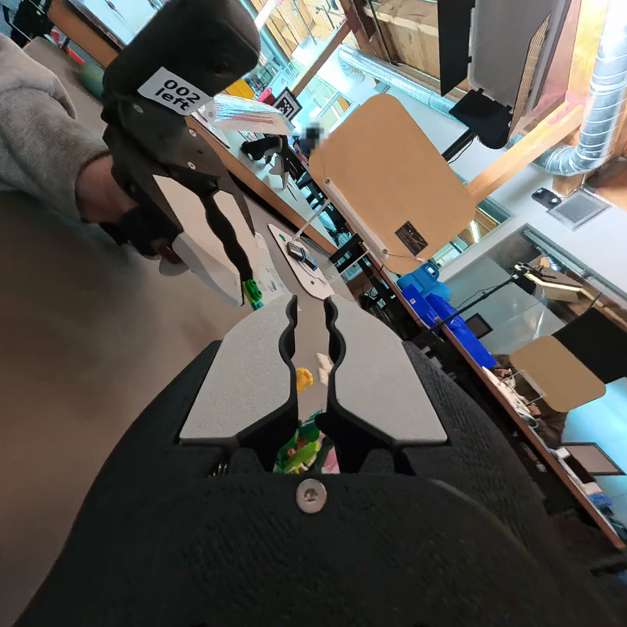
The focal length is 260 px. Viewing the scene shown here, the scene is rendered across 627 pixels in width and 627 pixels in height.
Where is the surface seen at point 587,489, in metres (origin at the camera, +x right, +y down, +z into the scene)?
(1.334, 0.858, 1.280)

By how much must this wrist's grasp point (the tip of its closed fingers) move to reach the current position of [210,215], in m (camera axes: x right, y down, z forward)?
(-0.075, -0.064, 0.049)

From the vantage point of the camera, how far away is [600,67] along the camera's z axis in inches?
68.32

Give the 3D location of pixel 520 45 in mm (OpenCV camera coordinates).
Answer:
(435, -565, 554)

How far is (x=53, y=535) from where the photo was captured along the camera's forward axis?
0.365 ft

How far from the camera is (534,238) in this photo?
3.451 m

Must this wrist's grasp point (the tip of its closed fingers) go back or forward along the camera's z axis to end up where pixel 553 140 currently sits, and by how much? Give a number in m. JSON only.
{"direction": "forward", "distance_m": 2.302}

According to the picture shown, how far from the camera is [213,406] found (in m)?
0.071

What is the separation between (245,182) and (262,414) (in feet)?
2.201

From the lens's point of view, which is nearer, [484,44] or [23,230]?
[23,230]

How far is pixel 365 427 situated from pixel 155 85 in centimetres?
23.0

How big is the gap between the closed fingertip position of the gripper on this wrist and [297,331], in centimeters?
25.7

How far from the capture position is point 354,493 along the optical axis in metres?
0.050

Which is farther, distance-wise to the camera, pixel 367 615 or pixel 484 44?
pixel 484 44

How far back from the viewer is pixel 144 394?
17.4 centimetres

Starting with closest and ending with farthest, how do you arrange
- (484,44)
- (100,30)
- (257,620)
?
(257,620) → (100,30) → (484,44)

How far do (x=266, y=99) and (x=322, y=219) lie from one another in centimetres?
220.2

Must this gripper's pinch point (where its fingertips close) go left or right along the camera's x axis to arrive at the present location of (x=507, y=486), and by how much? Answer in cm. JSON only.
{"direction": "right", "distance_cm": 4.1}

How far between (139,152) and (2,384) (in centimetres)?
14.4

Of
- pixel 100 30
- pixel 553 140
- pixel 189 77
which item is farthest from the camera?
pixel 553 140

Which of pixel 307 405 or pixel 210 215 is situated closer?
pixel 210 215

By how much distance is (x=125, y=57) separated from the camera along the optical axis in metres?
0.162

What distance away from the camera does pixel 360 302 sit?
2.473m

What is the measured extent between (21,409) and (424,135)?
27.75 inches

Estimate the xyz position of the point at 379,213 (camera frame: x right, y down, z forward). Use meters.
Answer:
(0.144, -0.217, 0.571)

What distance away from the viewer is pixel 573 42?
2065mm

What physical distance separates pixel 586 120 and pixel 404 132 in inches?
108.32
